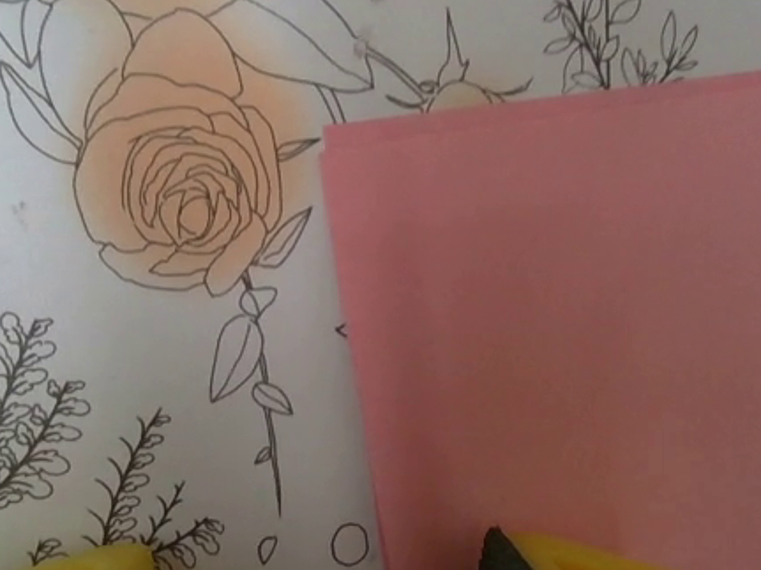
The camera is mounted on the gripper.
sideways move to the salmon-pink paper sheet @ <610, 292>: 4 centimetres to the right
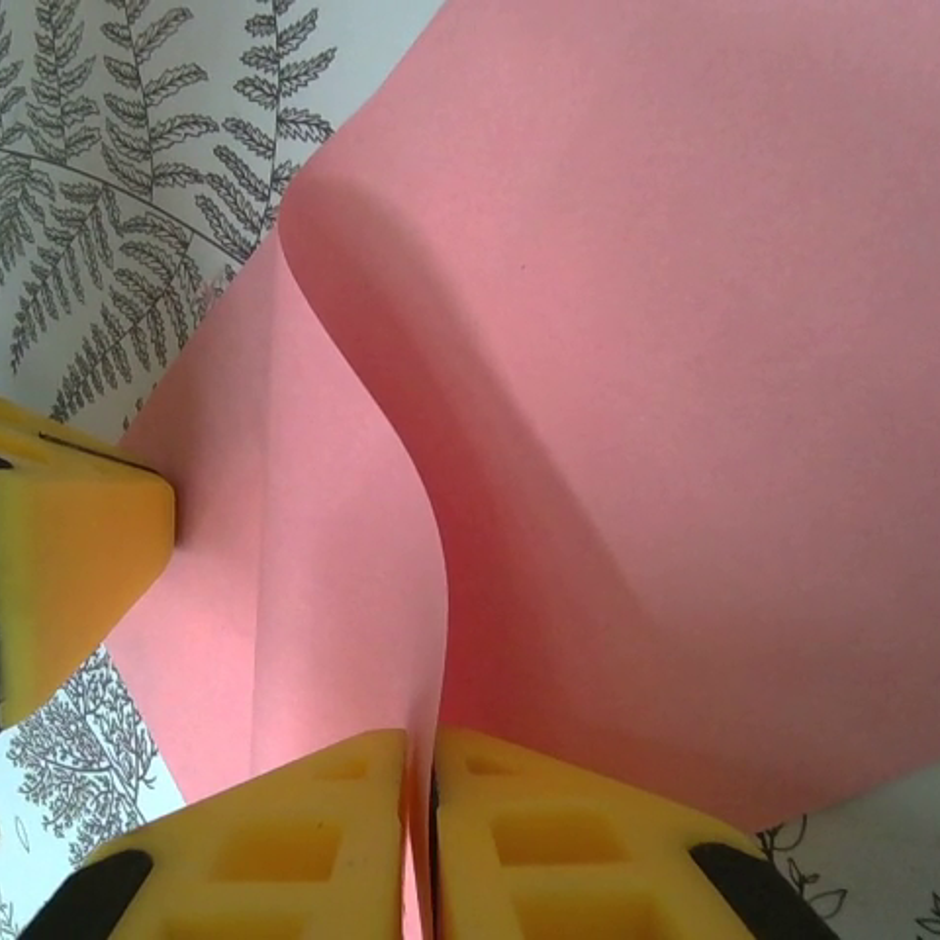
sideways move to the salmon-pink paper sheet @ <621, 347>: 2 centimetres to the right
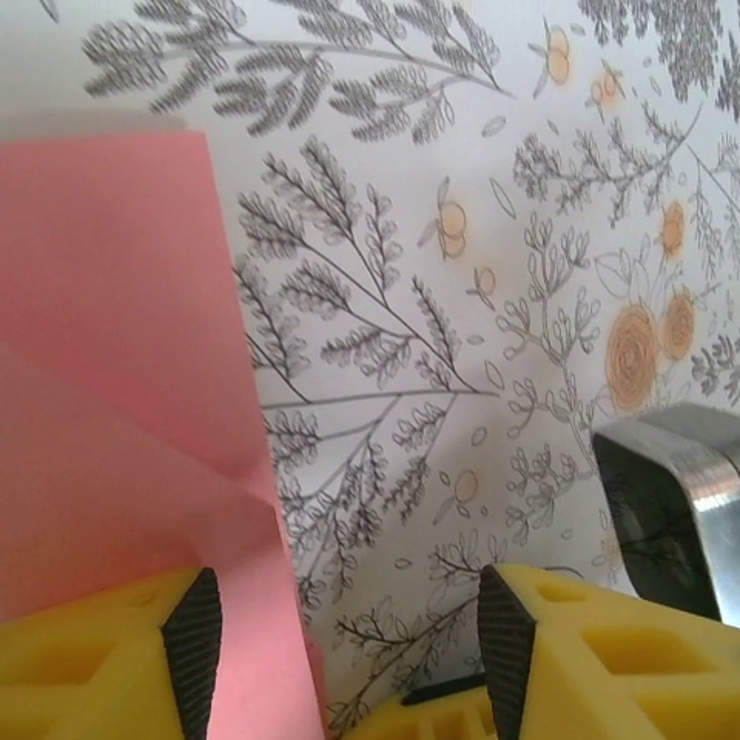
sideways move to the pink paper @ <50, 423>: 4 centimetres to the left
